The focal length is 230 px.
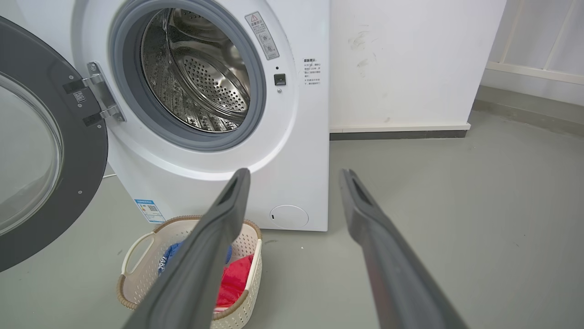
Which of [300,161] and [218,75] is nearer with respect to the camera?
[300,161]

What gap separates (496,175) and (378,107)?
1.740 ft

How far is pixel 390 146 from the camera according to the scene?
3.514 ft

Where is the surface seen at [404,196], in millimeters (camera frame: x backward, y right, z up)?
(-810, 414, -123)

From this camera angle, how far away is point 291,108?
47.7 centimetres

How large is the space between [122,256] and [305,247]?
58.7 cm

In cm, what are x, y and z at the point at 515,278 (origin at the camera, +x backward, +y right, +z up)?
(-54.5, 57.9, -29.6)

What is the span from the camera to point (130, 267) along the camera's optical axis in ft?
2.286

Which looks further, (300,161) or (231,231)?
(300,161)

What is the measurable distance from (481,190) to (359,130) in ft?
1.753

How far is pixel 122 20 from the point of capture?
420mm

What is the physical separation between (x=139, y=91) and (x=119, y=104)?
0.056 m

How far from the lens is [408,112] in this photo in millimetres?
1037

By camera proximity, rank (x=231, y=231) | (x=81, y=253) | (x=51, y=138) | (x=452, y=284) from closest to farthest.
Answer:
(x=231, y=231)
(x=51, y=138)
(x=452, y=284)
(x=81, y=253)

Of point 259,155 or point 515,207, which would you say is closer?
point 259,155

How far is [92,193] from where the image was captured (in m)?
0.509

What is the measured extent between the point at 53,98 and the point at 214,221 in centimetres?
56.5

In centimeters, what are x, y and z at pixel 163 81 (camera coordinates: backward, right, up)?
(-76.9, -43.6, 28.2)

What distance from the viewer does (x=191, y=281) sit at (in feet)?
0.199

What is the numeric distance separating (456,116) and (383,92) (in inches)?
14.77

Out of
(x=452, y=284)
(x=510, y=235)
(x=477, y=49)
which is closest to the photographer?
(x=452, y=284)

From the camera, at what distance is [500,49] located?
122.0cm

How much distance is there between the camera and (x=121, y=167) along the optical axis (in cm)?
62.5
